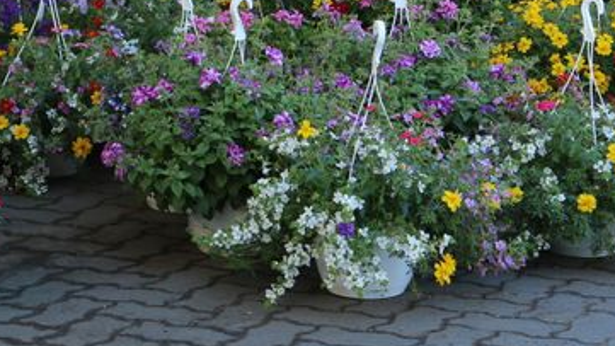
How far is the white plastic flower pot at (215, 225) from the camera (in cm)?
569.9
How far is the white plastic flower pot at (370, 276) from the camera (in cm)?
540.6
